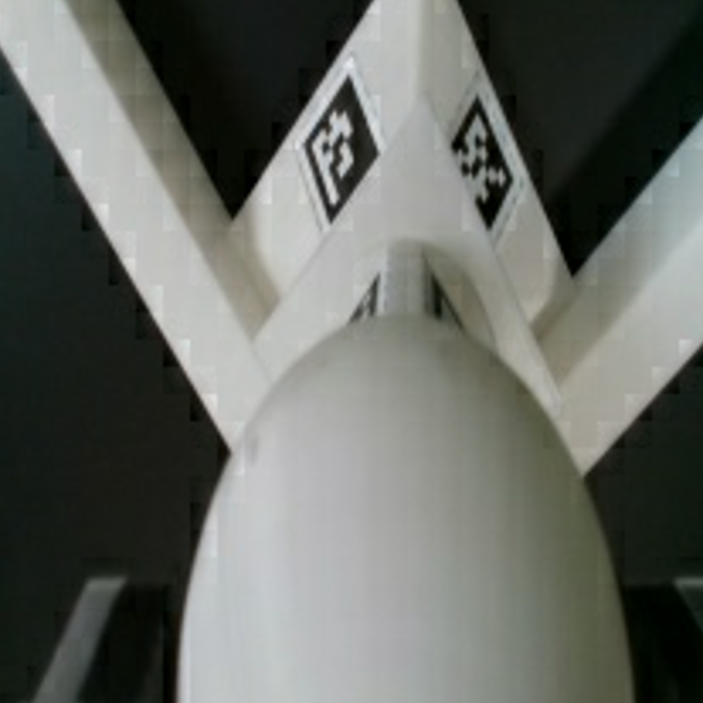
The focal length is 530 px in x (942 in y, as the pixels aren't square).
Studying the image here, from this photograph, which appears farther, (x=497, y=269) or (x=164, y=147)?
(x=164, y=147)

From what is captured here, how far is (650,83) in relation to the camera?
0.579 ft

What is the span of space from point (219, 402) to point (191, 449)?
47 mm

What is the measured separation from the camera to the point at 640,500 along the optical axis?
211mm

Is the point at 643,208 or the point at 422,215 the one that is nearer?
the point at 422,215

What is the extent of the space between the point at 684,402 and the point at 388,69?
13.4cm

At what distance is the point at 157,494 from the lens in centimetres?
21.9

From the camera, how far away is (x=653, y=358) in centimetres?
16.4

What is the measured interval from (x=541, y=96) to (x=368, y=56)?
60 millimetres

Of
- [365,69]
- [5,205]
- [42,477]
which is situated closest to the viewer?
[365,69]

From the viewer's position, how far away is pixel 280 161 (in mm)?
177

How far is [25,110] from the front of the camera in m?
0.188

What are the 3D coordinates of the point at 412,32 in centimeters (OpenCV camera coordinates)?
(1.8, -5.4, 16.0)

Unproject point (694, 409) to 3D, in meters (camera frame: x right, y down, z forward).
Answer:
(0.129, 0.012, 0.201)

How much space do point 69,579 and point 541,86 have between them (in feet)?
0.709

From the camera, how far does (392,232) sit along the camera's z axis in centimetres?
12.6

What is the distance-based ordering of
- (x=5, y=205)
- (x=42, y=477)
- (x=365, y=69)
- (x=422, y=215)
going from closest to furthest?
(x=422, y=215)
(x=365, y=69)
(x=5, y=205)
(x=42, y=477)

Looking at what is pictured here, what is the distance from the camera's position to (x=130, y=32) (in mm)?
179

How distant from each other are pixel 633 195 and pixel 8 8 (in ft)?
0.650

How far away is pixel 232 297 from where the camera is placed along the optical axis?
0.170m

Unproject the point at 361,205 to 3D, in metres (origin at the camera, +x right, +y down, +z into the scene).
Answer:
(0.002, -0.019, 0.125)

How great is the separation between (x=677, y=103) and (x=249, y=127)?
14.4cm

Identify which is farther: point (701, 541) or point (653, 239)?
point (701, 541)
